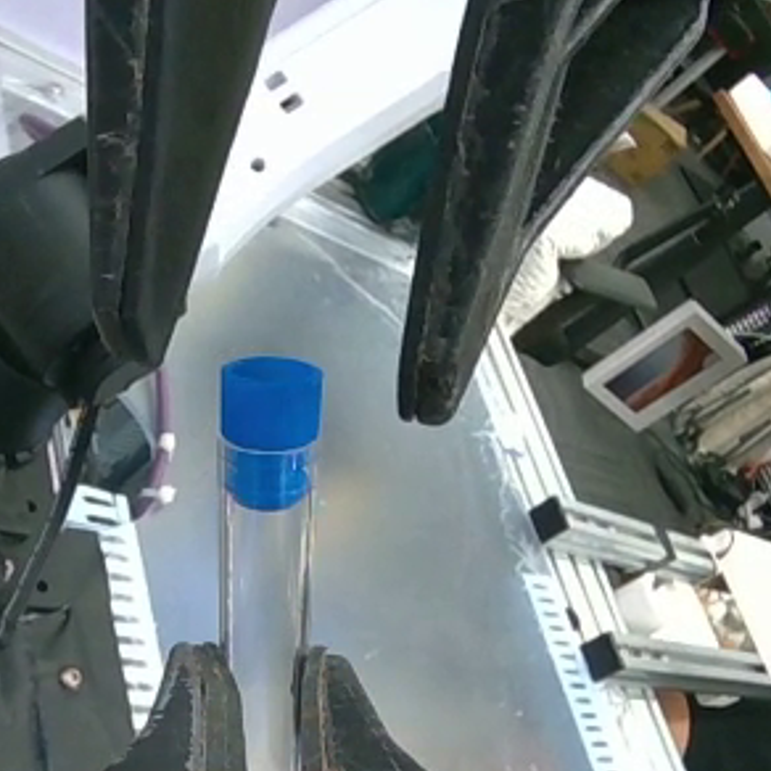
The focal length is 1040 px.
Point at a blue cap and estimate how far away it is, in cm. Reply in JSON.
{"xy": [270, 392], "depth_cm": 12.3}
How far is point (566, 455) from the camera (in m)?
3.03
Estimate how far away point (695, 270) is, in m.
3.56
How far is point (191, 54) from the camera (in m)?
0.12
